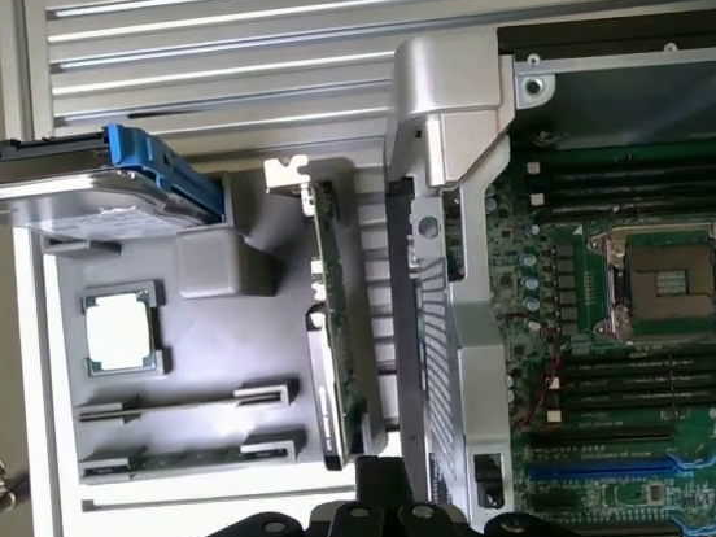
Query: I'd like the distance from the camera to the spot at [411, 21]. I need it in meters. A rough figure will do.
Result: around 0.37m
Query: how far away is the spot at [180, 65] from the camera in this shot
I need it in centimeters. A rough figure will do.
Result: around 37cm
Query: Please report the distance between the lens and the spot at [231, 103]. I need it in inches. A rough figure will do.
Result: around 14in
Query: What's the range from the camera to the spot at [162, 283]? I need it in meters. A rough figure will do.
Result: around 0.35m
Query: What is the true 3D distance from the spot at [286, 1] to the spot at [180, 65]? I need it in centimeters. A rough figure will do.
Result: around 9cm
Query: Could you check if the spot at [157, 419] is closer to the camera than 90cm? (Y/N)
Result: Y
